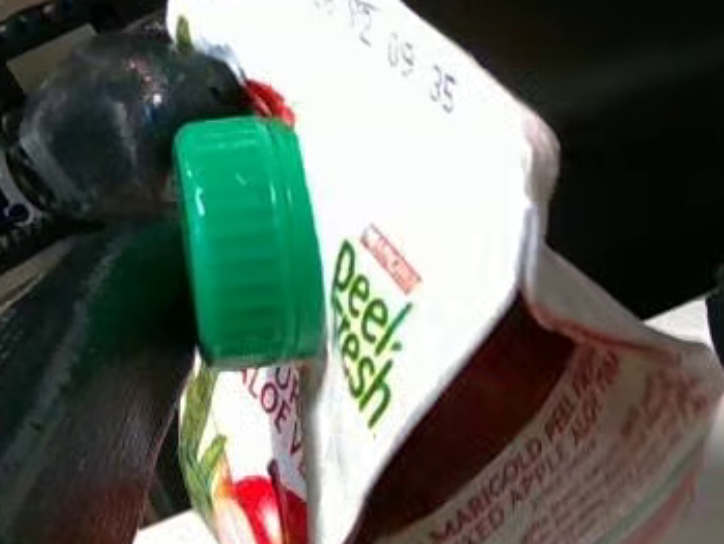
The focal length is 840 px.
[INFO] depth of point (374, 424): 4 in
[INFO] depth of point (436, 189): 3 in
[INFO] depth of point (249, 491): 5 in
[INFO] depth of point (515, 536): 4 in
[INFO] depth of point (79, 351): 3 in
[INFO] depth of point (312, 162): 4 in
